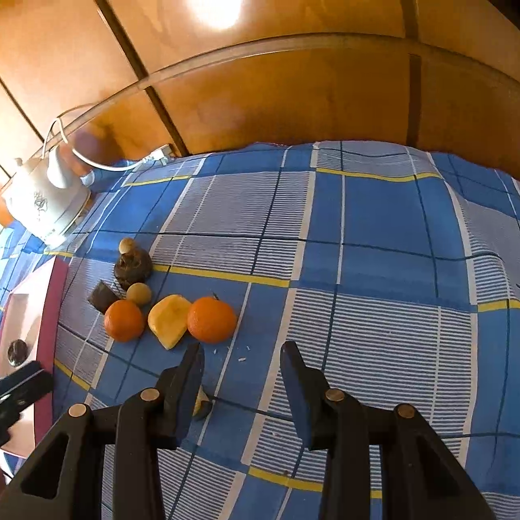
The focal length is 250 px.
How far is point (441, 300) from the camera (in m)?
0.158
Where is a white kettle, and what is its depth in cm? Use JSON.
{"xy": [48, 210], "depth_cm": 33.1}
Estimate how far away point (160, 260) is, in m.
0.271
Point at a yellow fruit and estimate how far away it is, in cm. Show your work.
Pixel: (167, 317)
Opposite edges: (156, 336), (185, 298)
Apparent span = √((185 − 156)² + (336 − 298)²) = 48 px
Actual span ≈ 4.2 cm
Depth = focal length × actual span / apparent span = 250 × 4.2 / 48 = 21.9 cm
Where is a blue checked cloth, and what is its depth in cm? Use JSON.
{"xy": [415, 275], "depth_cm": 17.6}
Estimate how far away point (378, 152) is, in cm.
25.9
